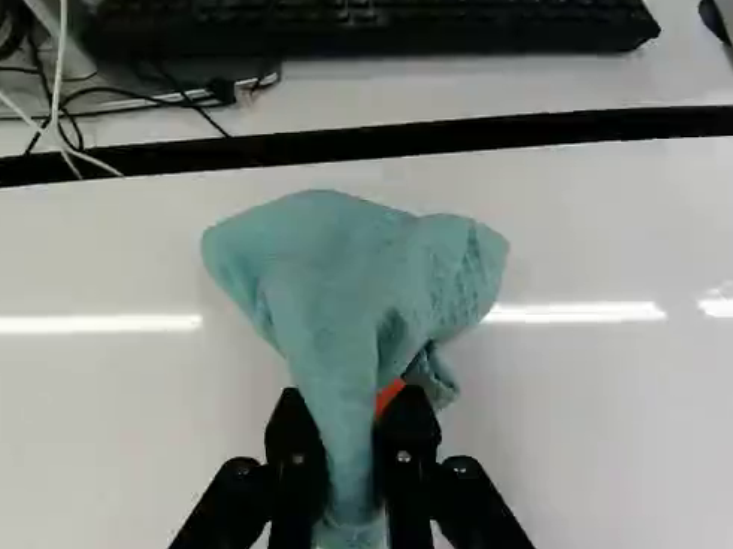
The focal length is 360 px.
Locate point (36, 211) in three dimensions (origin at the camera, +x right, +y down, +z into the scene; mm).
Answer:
(-250, -48, 262)

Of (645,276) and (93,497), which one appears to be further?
(645,276)

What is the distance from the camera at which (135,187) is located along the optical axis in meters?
0.270

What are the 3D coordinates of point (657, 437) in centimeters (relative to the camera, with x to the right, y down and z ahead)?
(15.8, 8.9, 19.1)

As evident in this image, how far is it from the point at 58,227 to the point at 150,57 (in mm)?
154

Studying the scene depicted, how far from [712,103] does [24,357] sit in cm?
52.1

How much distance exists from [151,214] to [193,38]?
14.3 cm

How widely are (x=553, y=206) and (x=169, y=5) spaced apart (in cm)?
33.6

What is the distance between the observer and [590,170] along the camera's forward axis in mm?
270

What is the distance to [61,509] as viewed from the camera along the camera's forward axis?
0.567 ft

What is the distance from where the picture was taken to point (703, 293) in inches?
8.99

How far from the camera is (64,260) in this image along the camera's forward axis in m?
0.243

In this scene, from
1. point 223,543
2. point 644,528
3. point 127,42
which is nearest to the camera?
point 223,543

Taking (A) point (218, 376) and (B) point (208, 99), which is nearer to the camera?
(A) point (218, 376)

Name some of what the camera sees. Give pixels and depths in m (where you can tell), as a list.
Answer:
- keyboard (379, 0): 0.296 m
- white table (51, 451): 0.186 m
- green towel (335, 273)

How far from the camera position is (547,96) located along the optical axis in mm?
295

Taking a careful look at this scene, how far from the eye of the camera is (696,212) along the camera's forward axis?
0.254m

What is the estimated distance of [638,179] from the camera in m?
0.266
